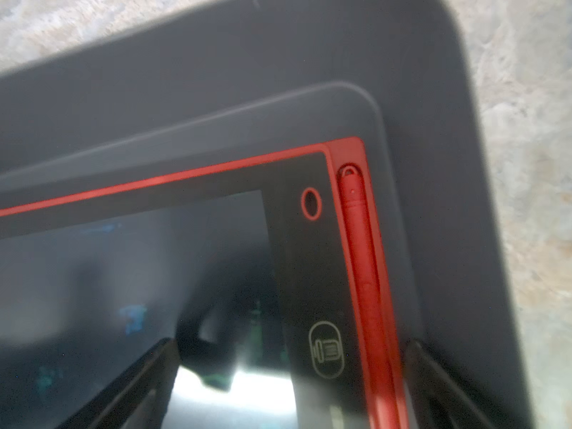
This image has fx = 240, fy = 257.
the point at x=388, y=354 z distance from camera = 93 mm
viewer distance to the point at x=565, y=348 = 94 mm
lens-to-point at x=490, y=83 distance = 95 mm
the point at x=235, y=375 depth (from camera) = 94 mm
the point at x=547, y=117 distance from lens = 93 mm
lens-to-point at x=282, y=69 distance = 92 mm
